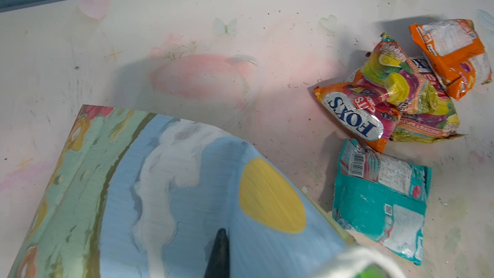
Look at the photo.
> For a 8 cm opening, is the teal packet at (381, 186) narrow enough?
Nope.
